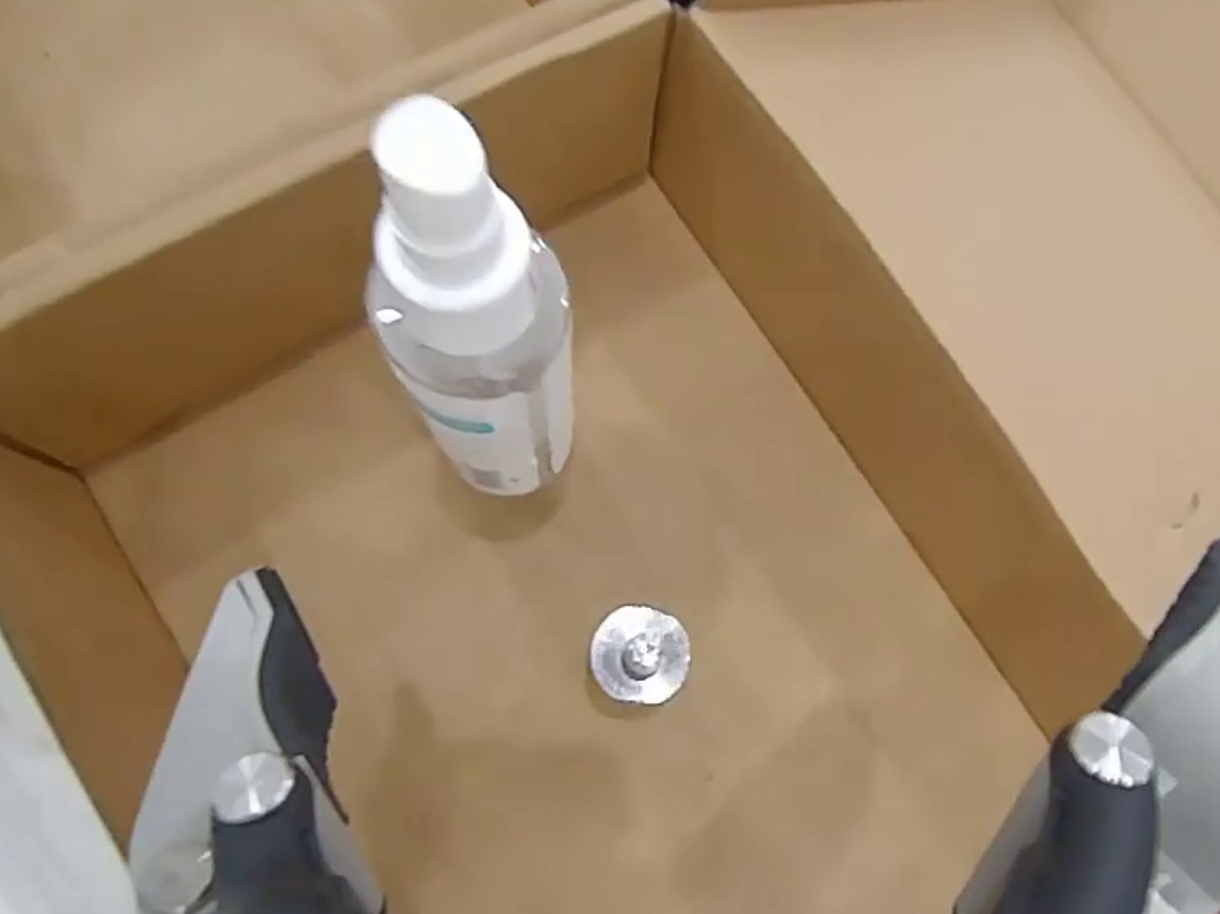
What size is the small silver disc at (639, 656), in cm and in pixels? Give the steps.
Actual span ≈ 3.1 cm
Edge pixels: (588, 656), (691, 656)
Span in pixels = 691 - 588 = 103 px
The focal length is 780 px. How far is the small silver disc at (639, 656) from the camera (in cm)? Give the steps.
Depth = focal length * actual span / span in pixels = 780 * 3.1 / 103 = 23.5 cm
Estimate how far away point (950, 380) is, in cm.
20.3
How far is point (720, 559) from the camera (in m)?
0.246
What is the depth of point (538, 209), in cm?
24.9
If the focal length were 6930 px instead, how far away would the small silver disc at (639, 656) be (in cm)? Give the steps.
Depth = focal length * actual span / span in pixels = 6930 * 3.1 / 103 = 208.6 cm
